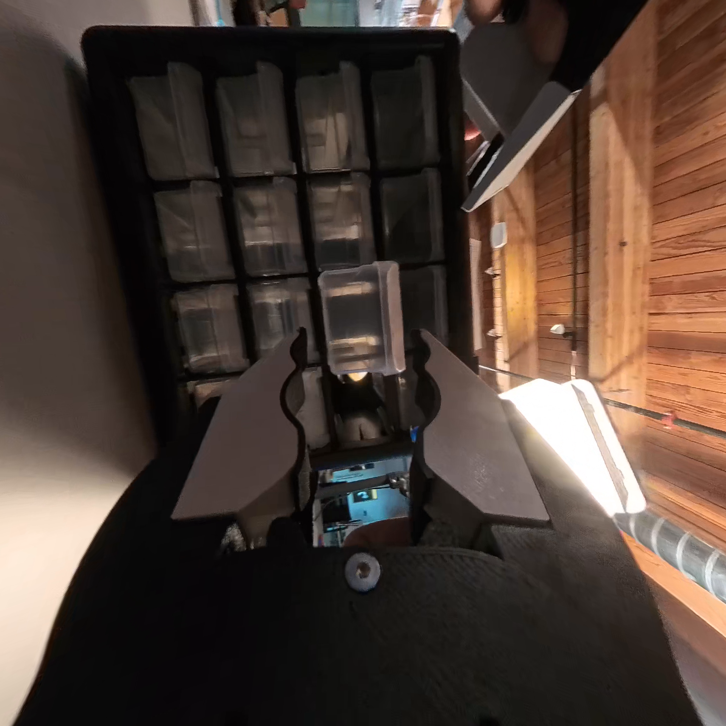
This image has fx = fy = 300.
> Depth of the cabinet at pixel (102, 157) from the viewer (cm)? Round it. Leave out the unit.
17
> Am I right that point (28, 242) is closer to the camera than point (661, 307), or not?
Yes
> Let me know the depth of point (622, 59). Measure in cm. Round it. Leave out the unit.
209
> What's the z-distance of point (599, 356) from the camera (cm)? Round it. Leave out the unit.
240
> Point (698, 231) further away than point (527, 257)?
No
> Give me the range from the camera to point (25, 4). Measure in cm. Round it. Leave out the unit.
13
